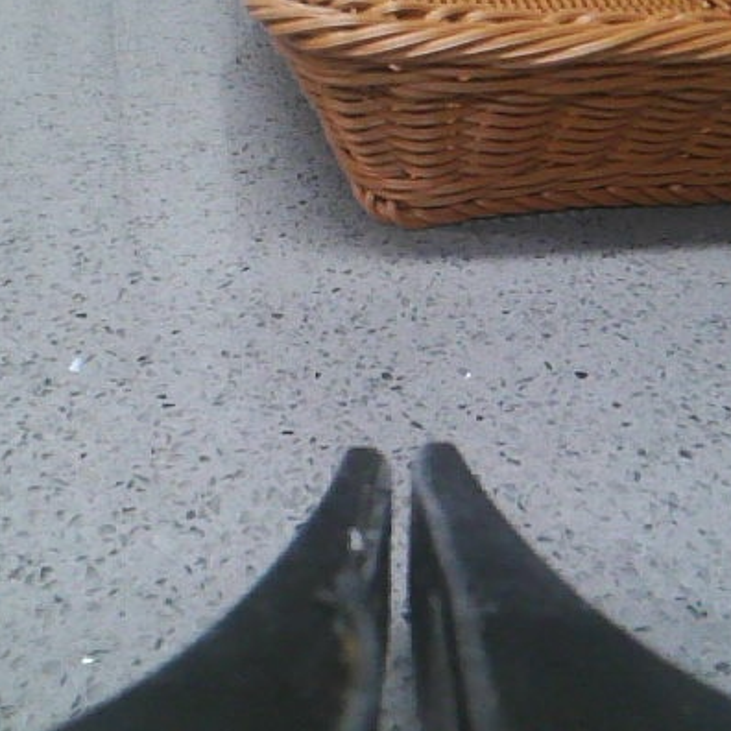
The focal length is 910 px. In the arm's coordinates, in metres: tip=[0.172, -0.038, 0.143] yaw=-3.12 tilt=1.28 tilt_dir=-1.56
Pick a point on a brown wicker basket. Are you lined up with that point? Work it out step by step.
Brown wicker basket: at (501, 50)
Going straight down, the gripper lands at: (368, 721)
Offset right in the image ≈ 0.022 m
Offset up in the image ≈ 0.120 m
Image right, in the arm's axes = (cos(yaw), sin(yaw)) = (cos(-3.12), sin(-3.12)) = (-1.000, -0.022)
Image up, in the arm's axes = (-sin(yaw), cos(yaw)) = (0.022, -1.000)
Move = offset right × image right + offset up × image up = 0.022 × (-1.000, -0.022) + 0.120 × (0.022, -1.000) = (-0.019, -0.120) m
New position = tip + move = (0.172, -0.038) + (-0.019, -0.120) = (0.153, -0.158) m
Distance to move = √((-0.019)² + (-0.120)²) = 0.121 m
Lined up (within 0.02 m)? 0.121 ≥ 0.02, so no
